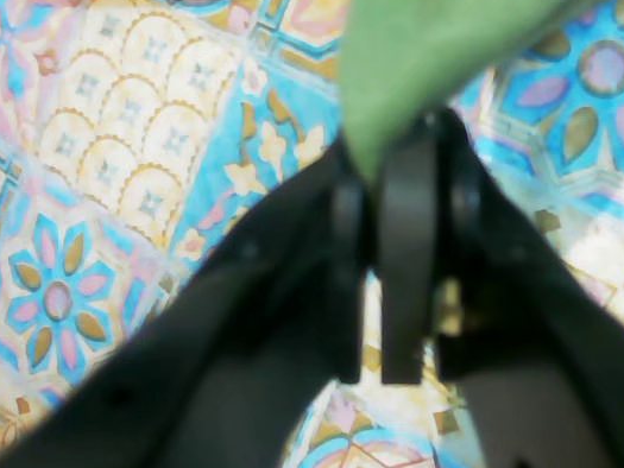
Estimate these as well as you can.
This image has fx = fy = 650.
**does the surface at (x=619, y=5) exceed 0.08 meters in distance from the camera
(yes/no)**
yes

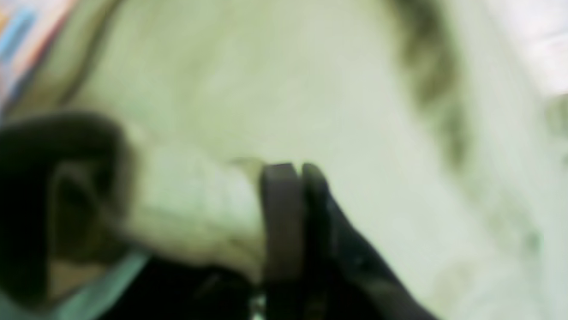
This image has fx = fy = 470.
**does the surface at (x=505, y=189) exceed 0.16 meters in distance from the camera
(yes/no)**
yes

